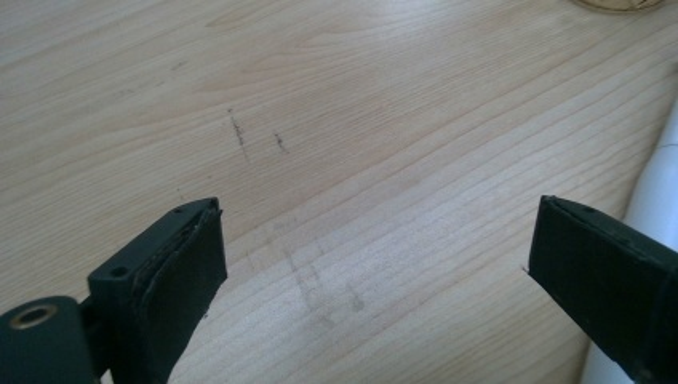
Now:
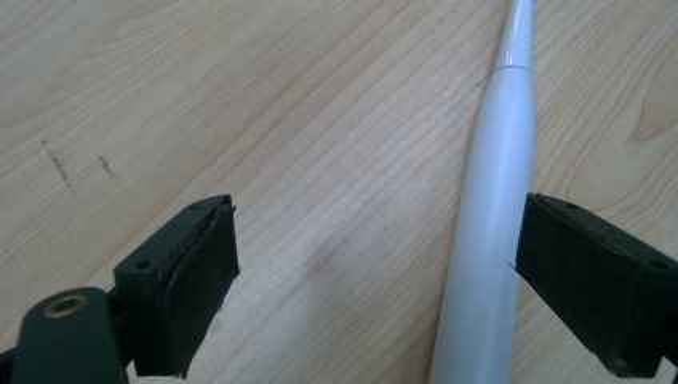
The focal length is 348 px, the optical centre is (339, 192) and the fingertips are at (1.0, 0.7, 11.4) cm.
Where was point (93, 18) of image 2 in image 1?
[292, 26]
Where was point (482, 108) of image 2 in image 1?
[645, 174]
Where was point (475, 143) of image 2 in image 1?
[636, 202]
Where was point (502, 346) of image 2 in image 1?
out of view
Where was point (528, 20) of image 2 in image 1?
out of view
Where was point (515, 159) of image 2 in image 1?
out of view
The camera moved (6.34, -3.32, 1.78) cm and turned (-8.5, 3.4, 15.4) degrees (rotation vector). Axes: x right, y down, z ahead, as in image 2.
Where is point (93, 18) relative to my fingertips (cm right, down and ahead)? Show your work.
Match in image 1: (292, 26)
Lens distortion: small
With the camera's turn undone = (292, 26) rotated by (8.5, -3.4, -15.4) degrees = (212, -21)
Shift in x = 212 - 93 = 119 px
Pixels from centre = 212 - 339 = -127 px
Depth = (focal length × move right - pixels from centre × move ahead) / shift = (348 × 6.34 - (-127) × 1.78) / 119 = (2206.32 - (-226.06)) / 119 = 2432.38 / 119 = 20.4 cm
Right of the camera ≈ -14.5 cm
Down from the camera ≈ -10.3 cm
From the fingertips = (right, down, depth) - fingertips = (-14.5, -10.3, 20.4) - (1.0, 0.7, 11.4) = (-15.5, -11.0, 9.0) cm
Would closing now pinch that exact spot? no
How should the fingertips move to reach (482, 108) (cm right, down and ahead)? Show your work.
Match in image 1: (645, 174)
Lens distortion: small
With the camera's turn undone = (645, 174) rotated by (8.5, -3.4, -15.4) degrees = (598, 46)
Shift in x = 598 - 482 = 116 px
Pixels from centre = 598 - 339 = 259 px
Depth = (focal length × move right - pixels from centre × move ahead) / shift = (348 × 6.34 - 259 × 1.78) / 116 = (2206.32 - 461.02) / 116 = 1745.3 / 116 = 15.0 cm
Right of the camera = (x - centre x) × depth / focal length = (482 - 339) × 15.0 / 348 = 6.2 cm
Down from the camera = (y - centre y) × depth / focal length = (108 - 192) × 15.0 / 348 = -3.6 cm
From the fingertips = (right, down, depth) - fingertips = (6.2, -3.6, 15.0) - (1.0, 0.7, 11.4) = (5.2, -4.3, 3.6) cm
Would closing now pinch that exact spot? no
